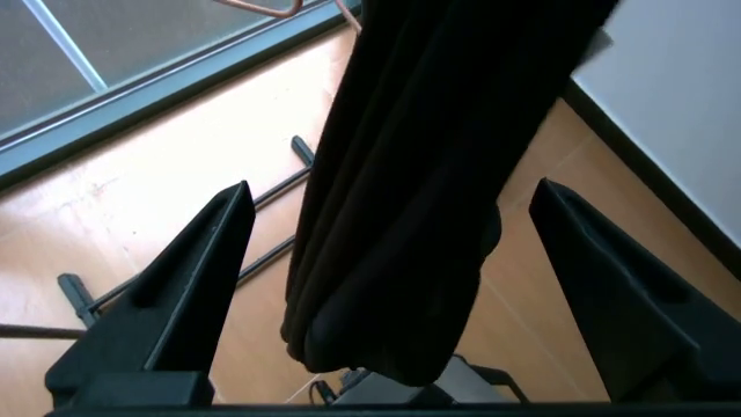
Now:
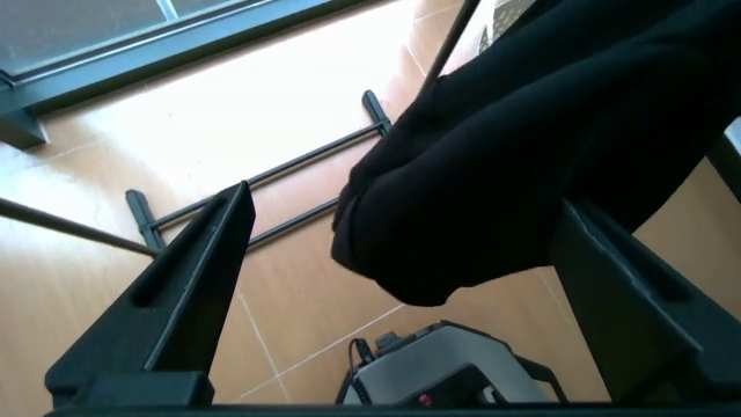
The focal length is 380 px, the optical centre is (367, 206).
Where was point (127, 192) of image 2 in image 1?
[60, 277]
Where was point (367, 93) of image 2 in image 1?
[295, 139]
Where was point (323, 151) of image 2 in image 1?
[263, 199]
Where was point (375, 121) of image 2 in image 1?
[307, 163]
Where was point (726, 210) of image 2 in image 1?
[636, 193]
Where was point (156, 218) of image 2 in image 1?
[95, 298]
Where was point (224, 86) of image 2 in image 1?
[151, 153]
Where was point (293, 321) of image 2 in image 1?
[254, 376]
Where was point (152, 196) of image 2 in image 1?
[87, 276]
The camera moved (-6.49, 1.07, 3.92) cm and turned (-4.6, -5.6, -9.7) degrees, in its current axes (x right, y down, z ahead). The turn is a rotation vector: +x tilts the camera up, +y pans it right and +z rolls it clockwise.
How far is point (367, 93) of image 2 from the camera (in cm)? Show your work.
In image 1: (295, 139)
Lens distortion: small
Corrected for the turn = (295, 139) rotated by (4.6, 5.6, 9.7) degrees = (347, 100)
Shift in x = 347 - 367 = -20 px
Pixels from centre = 347 - 367 = -20 px
Depth = (focal length × move right - pixels from centre × move ahead) / shift = (380 × (-6.49) - (-20) × 3.92) / (-20) = (-2466.2 - (-78.4)) / (-20) = -2387.8 / (-20) = 119.4 cm
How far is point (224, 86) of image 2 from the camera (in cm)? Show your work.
In image 1: (151, 153)
Lens distortion: small
Corrected for the turn = (151, 153) rotated by (4.6, 5.6, 9.7) degrees = (208, 93)
Shift in x = 208 - 224 = -16 px
Pixels from centre = 208 - 367 = -159 px
Depth = (focal length × move right - pixels from centre × move ahead) / shift = (380 × (-6.49) - (-159) × 3.92) / (-16) = (-2466.2 - (-623.28)) / (-16) = -1842.92 / (-16) = 115.2 cm
